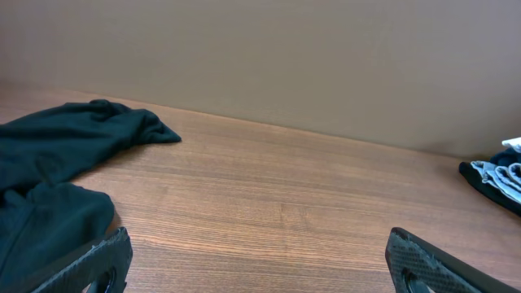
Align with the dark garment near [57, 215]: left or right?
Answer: left
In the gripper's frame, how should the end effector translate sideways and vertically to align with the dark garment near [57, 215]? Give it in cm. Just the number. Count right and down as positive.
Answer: -21.0, 10.8
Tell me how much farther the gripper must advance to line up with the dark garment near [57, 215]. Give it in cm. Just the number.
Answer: 13.9
